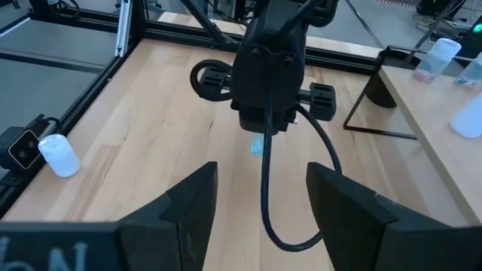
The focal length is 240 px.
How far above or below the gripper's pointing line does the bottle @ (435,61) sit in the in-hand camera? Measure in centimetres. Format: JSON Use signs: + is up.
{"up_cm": 2.9}
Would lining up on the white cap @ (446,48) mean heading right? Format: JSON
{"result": true}
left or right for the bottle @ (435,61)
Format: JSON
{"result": "right"}
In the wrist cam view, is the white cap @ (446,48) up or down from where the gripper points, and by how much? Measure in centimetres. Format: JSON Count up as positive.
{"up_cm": 4.8}
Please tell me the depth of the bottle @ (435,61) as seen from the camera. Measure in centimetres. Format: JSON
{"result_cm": 37.7}
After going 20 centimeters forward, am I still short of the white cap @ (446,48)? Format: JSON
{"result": true}
